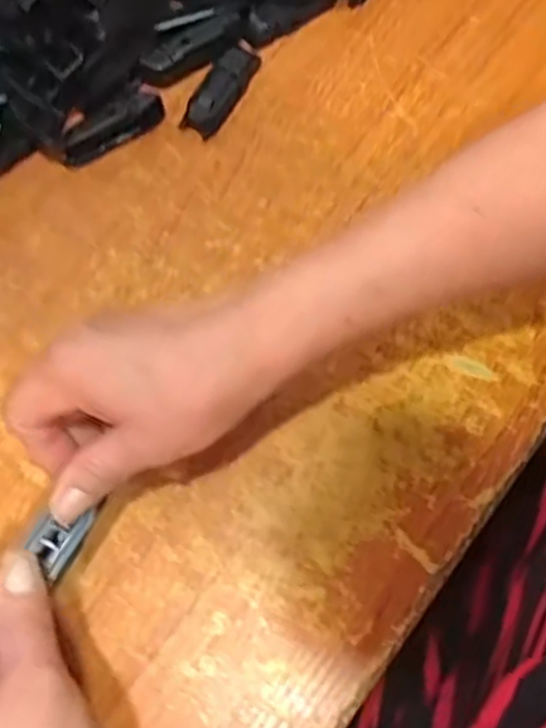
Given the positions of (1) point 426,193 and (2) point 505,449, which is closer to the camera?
(1) point 426,193

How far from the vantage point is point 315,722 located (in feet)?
1.139

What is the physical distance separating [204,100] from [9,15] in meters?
0.113

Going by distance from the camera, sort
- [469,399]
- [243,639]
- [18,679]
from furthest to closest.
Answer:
[469,399], [243,639], [18,679]

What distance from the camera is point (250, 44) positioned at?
483 millimetres

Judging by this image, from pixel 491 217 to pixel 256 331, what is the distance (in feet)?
0.334

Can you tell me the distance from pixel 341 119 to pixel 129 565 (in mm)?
289

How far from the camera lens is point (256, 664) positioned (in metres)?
0.357

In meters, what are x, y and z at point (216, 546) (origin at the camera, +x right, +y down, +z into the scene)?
(-0.028, 0.092, 0.378)

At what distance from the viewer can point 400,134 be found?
459 millimetres

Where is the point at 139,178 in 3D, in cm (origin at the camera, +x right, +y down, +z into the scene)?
(-7.9, -10.9, 45.5)

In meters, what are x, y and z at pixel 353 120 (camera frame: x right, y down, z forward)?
(0.050, -0.148, 0.467)

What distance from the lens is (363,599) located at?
1.204 ft

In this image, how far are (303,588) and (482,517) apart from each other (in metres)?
0.097

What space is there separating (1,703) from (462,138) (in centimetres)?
37.7

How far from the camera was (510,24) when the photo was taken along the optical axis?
481 millimetres

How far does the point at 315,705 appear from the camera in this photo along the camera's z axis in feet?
1.147

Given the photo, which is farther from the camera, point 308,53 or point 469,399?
point 308,53

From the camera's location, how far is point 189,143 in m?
0.465

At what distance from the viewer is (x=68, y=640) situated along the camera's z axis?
1.203 feet

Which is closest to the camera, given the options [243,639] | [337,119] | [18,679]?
[18,679]

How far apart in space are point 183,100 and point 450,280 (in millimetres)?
243

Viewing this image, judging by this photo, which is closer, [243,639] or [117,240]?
[243,639]
